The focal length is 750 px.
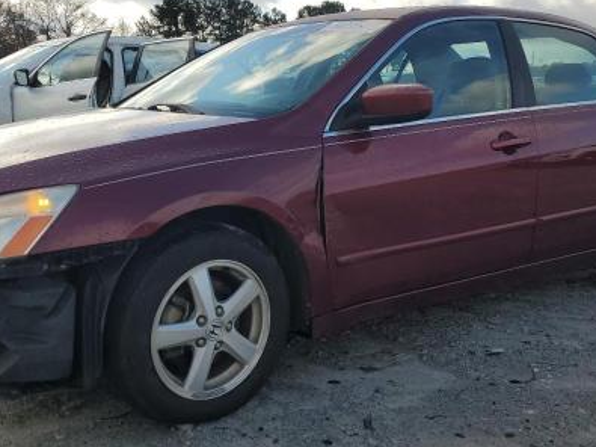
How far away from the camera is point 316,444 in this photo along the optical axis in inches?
103

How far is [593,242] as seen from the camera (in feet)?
13.5

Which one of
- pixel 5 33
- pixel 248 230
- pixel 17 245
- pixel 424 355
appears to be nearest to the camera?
pixel 17 245

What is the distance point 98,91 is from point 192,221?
18.6 ft

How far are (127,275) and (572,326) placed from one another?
2395 millimetres

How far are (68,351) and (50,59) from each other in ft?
20.2

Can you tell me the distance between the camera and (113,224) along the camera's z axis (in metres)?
2.42

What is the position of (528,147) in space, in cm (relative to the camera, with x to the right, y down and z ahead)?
(111, -37, 365)

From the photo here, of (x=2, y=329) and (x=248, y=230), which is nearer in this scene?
(x=2, y=329)

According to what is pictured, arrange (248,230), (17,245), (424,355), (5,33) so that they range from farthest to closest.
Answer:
1. (5,33)
2. (424,355)
3. (248,230)
4. (17,245)

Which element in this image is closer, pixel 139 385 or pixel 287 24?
pixel 139 385

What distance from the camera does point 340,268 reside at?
2996 millimetres

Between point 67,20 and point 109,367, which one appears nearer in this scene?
point 109,367

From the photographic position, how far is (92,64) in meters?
7.95

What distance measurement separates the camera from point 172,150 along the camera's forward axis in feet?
8.74

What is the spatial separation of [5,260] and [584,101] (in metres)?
3.08

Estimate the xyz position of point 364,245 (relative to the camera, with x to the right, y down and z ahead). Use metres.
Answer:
(0.27, 0.09, 3.05)

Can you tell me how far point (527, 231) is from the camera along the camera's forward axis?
12.1 feet

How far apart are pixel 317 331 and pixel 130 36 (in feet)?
22.2

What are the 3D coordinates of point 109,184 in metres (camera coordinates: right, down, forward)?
(-0.62, -0.13, 2.47)

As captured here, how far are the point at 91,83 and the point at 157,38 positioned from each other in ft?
5.69

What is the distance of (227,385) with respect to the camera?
2753 millimetres

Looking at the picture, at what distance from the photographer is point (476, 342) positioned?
11.8ft
